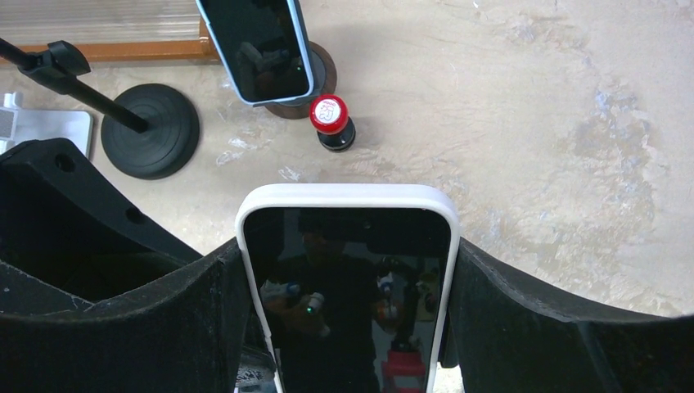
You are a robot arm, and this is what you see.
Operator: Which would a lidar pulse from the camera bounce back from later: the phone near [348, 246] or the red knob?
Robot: the red knob
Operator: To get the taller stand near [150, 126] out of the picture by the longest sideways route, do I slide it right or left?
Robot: right
